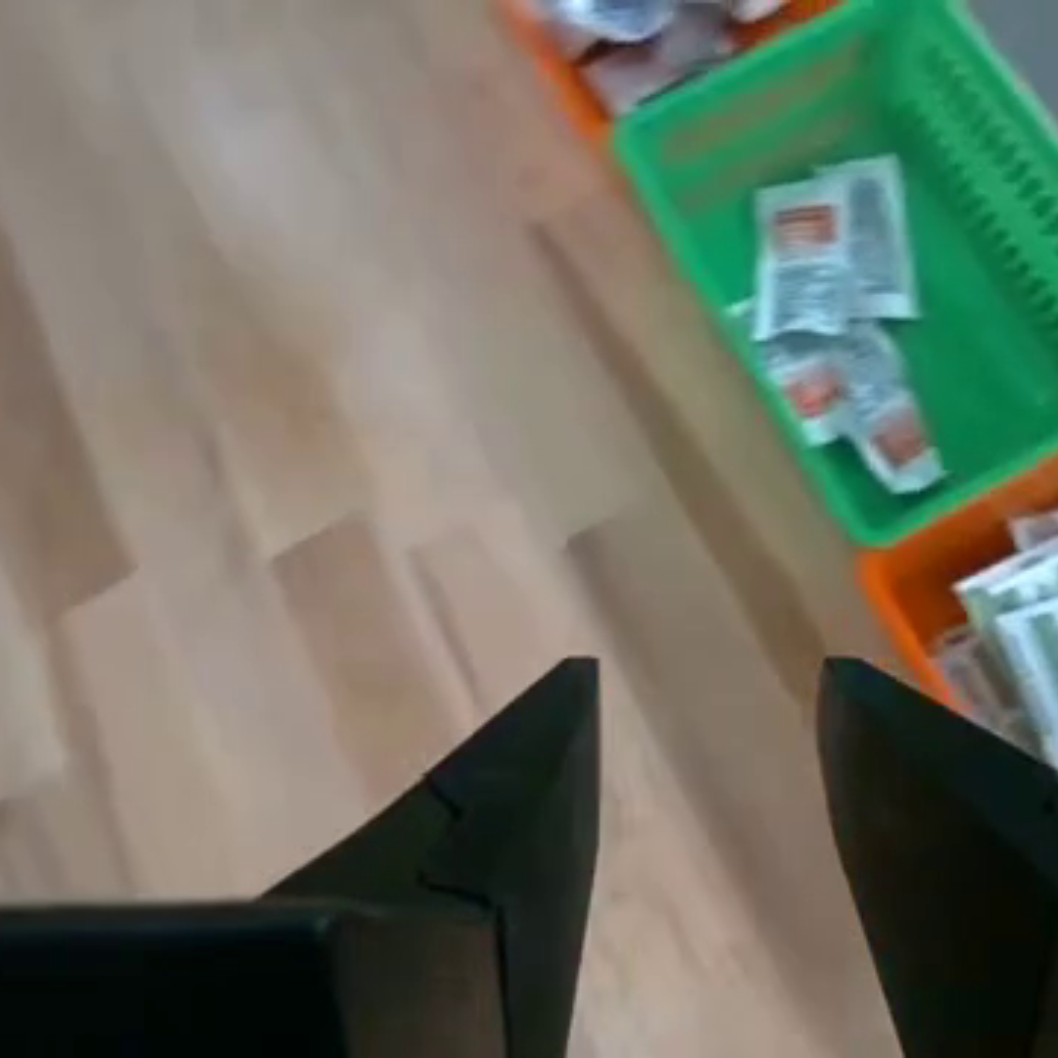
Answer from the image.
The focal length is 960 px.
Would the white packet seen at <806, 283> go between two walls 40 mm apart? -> Yes
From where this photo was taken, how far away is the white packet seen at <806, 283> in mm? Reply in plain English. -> Roughly 319 mm.
